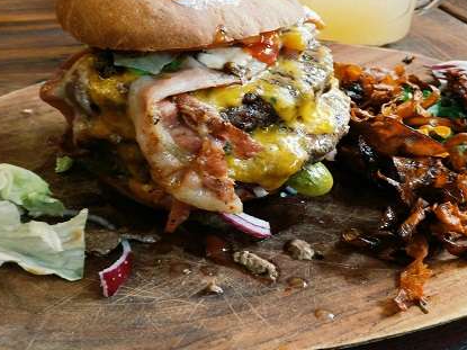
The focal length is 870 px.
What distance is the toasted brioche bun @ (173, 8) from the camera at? 0.366 m
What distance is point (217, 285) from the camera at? 0.340 m
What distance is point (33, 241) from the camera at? 0.341 m
